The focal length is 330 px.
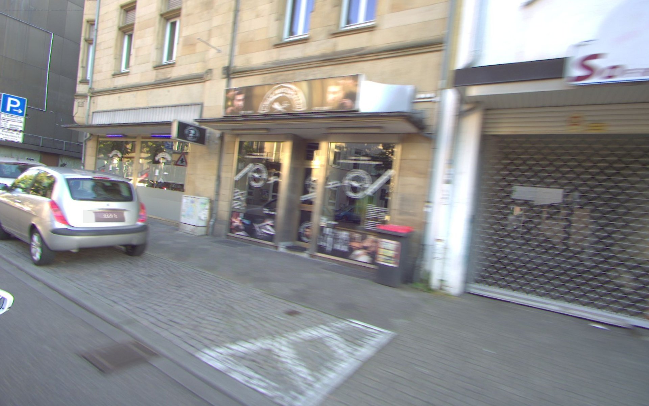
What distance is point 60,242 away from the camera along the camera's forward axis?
16.9 ft

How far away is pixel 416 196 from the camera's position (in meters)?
6.54

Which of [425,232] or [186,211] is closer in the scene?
[425,232]

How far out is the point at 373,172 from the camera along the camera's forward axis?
44.1 ft

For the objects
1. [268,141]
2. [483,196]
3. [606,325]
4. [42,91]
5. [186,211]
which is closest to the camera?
[606,325]

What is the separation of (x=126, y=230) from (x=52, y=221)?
1031 millimetres

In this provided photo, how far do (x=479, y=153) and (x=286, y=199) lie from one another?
14.5 ft

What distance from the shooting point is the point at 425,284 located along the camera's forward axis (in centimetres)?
630

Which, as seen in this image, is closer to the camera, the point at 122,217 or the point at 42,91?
the point at 122,217

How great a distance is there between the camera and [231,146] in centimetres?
933

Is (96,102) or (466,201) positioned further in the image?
(96,102)

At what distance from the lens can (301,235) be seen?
857 cm

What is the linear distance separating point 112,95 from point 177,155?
4431 mm

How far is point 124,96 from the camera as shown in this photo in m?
12.5

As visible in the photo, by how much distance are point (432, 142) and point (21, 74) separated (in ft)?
114

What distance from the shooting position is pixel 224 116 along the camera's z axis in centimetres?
804

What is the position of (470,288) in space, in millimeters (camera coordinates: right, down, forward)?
(2769, 1409, 6380)

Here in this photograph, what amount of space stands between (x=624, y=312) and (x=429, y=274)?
3.61 meters

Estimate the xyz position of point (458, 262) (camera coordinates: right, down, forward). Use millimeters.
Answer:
(2431, 891, 6098)

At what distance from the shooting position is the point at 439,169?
20.7ft

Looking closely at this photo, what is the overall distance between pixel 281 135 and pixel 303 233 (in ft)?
8.04

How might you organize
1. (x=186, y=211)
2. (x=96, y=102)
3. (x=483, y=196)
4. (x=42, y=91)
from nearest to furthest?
1. (x=483, y=196)
2. (x=186, y=211)
3. (x=96, y=102)
4. (x=42, y=91)

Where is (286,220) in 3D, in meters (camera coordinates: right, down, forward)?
(-0.99, 0.21, 8.35)
